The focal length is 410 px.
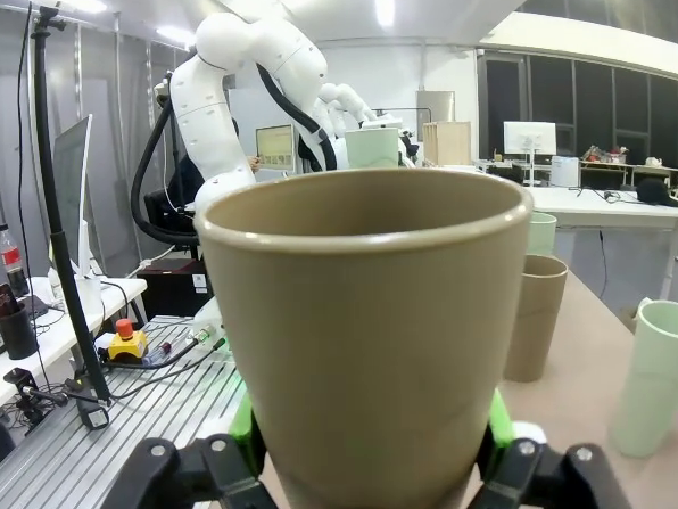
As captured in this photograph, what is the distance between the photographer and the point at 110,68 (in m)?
3.148

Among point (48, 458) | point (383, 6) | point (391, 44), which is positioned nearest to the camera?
point (48, 458)

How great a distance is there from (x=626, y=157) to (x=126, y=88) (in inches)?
290.75

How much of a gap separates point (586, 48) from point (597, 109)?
1.057 meters

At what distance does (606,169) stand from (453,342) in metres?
6.904

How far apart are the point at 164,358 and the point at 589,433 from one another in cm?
85.3

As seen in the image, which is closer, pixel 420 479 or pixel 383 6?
pixel 420 479

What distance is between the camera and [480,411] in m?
0.081

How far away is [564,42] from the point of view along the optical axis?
5.019m

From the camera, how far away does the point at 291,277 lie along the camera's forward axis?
60 mm

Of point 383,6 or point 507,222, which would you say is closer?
point 507,222

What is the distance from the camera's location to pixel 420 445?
75 millimetres

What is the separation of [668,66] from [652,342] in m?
7.711

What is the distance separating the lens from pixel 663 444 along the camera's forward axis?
0.329 meters

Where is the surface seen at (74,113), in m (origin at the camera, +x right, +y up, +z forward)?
(-2.216, 1.186, 2.758)

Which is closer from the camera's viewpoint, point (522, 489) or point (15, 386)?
point (522, 489)

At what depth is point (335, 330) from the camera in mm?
63

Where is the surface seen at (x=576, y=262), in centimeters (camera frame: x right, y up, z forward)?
(246.4, -7.5, 373.2)

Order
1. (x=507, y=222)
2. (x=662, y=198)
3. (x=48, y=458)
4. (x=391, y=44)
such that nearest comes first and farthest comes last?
(x=507, y=222), (x=48, y=458), (x=662, y=198), (x=391, y=44)

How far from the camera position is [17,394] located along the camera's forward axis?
571 millimetres

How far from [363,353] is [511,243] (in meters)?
0.031

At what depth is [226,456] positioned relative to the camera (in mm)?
86

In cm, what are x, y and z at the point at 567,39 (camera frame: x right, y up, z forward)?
(351.6, 335.7, 498.6)
